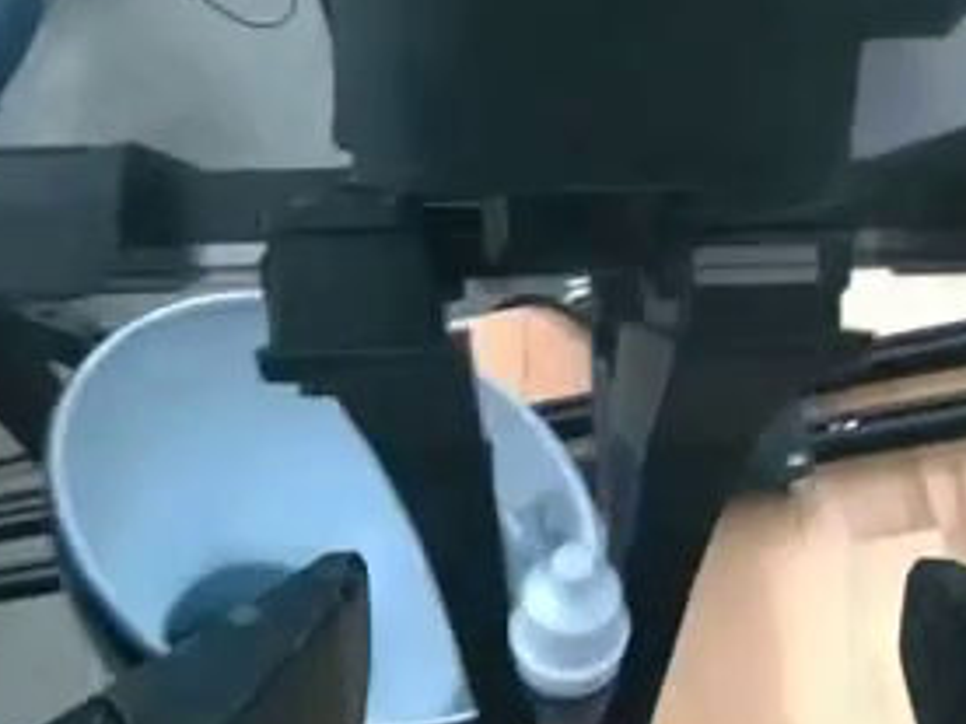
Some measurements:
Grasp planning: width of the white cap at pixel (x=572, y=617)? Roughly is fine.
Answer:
2 cm
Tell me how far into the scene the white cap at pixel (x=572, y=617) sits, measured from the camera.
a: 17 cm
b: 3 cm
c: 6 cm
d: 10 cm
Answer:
a
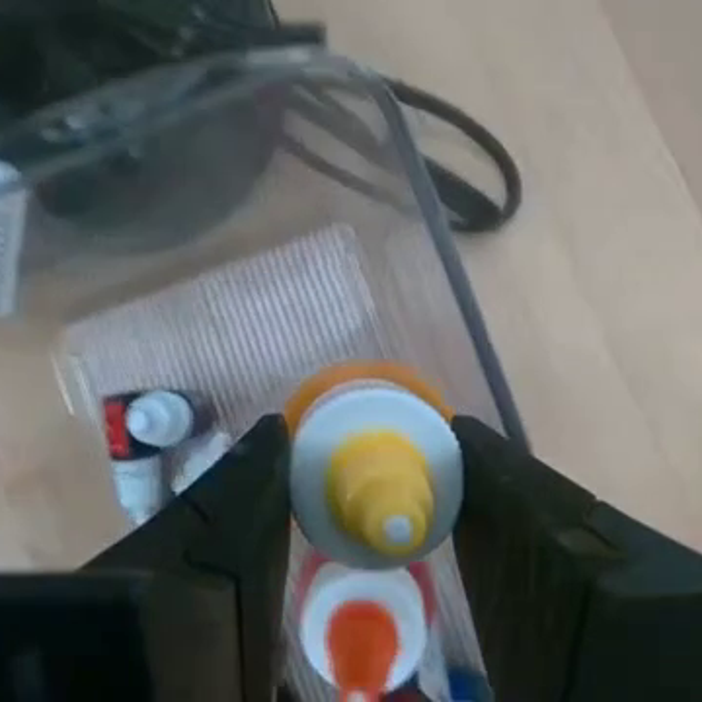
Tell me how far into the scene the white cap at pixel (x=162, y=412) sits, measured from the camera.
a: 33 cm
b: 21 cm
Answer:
b
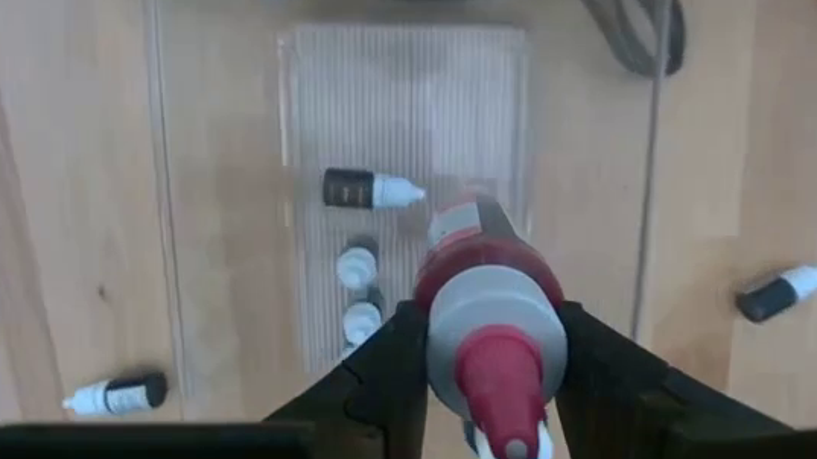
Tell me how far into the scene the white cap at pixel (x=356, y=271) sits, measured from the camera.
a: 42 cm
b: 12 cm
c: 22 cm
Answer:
c
